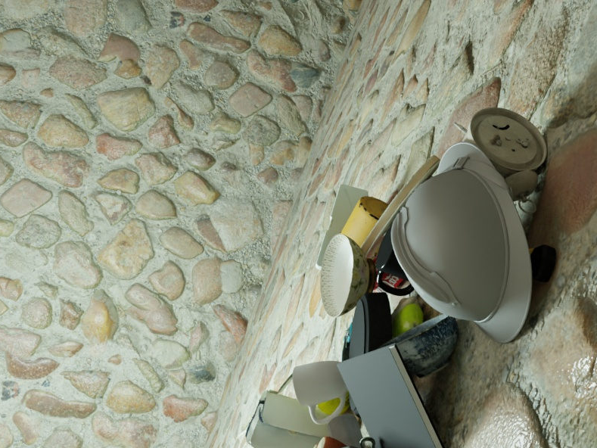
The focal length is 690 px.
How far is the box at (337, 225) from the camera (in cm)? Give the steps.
Opposite edges: (365, 189), (316, 265)
Real span ≈ 18.9 cm
Span in the image = sqrt((365 - 316)^2 + (265 - 189)^2) = 90 px
Distance = focal length * real span / span in the image = 690 * 18.9 / 90 = 144.9 cm
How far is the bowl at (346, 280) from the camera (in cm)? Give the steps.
Opposite edges: (341, 233), (344, 313)
Real span ≈ 13.9 cm
Span in the image = sqrt((344 - 341)^2 + (313 - 233)^2) = 80 px
Distance = focal length * real span / span in the image = 690 * 13.9 / 80 = 119.9 cm
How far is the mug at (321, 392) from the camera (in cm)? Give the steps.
Opposite edges: (319, 361), (319, 424)
Real span ≈ 10.9 cm
Span in the image = 424 - 361 = 63 px
Distance = focal length * real span / span in the image = 690 * 10.9 / 63 = 119.4 cm
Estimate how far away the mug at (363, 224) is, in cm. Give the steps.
Opposite edges: (376, 198), (351, 239)
Real span ≈ 9.5 cm
Span in the image = sqrt((376 - 351)^2 + (239 - 198)^2) = 48 px
Distance = focal length * real span / span in the image = 690 * 9.5 / 48 = 136.6 cm
